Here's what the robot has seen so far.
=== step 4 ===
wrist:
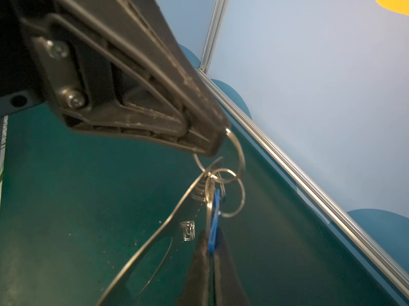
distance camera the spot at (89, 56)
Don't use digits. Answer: six centimetres
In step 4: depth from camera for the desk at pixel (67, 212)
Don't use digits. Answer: thirty-seven centimetres
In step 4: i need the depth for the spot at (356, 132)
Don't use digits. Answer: forty-four centimetres
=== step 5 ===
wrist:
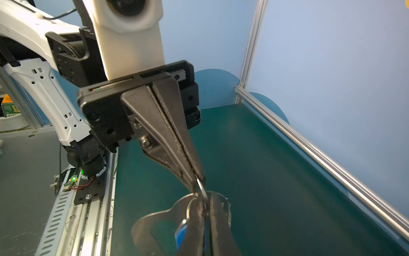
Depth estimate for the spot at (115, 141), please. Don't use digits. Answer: thirteen centimetres
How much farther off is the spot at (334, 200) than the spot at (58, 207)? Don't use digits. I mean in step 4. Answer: fifteen centimetres
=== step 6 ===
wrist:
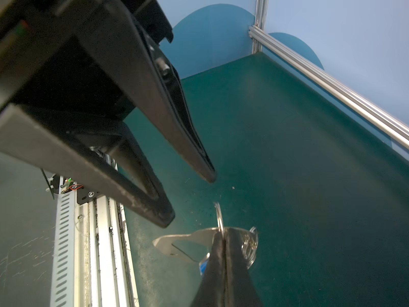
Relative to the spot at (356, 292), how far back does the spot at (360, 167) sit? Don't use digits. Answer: twelve centimetres
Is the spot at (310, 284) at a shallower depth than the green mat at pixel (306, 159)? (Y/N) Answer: Y
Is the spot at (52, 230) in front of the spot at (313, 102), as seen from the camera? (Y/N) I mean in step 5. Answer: Y
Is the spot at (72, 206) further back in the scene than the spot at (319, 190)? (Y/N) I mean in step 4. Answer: N
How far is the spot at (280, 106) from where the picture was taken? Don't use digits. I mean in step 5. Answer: seventy-one centimetres
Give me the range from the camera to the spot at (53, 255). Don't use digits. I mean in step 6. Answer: forty-two centimetres
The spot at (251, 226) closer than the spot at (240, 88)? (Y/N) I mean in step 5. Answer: Y
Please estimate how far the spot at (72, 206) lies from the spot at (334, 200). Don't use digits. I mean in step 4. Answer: sixty-nine centimetres
